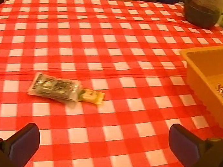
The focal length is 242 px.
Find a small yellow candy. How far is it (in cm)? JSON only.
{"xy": [92, 96], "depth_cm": 41.3}
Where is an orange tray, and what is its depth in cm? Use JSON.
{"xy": [208, 55], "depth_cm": 49.0}
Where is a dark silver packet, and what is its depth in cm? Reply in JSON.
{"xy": [54, 87], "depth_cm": 40.3}
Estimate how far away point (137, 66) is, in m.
0.509
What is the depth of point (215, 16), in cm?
69.0
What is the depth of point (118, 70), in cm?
49.1
